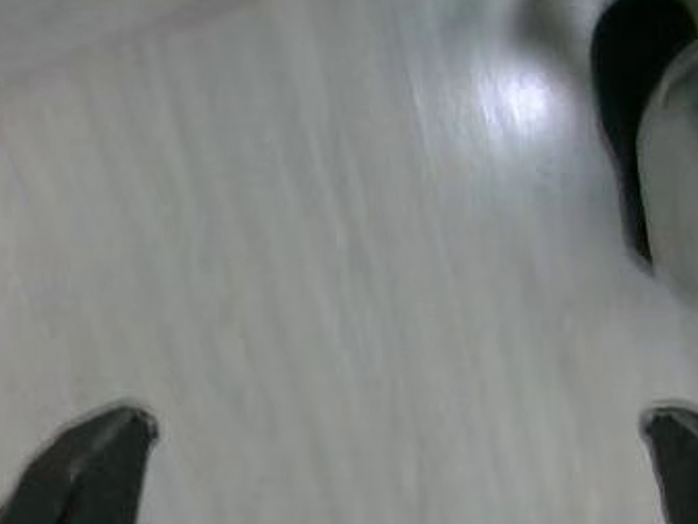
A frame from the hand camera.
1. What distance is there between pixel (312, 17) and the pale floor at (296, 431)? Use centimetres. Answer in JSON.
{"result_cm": 33.9}
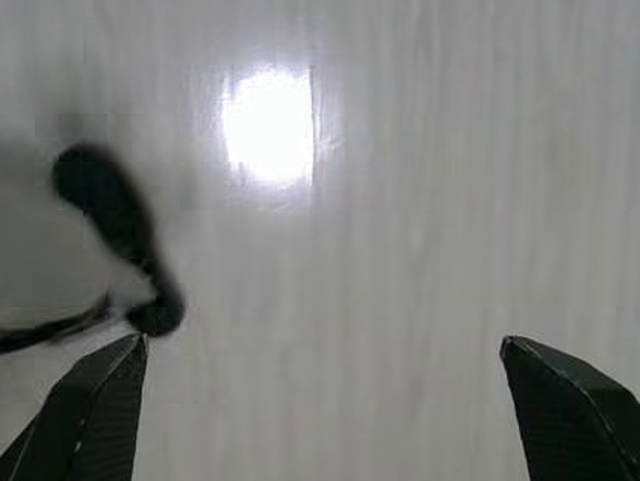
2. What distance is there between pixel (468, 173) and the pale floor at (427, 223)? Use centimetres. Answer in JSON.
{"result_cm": 6.2}
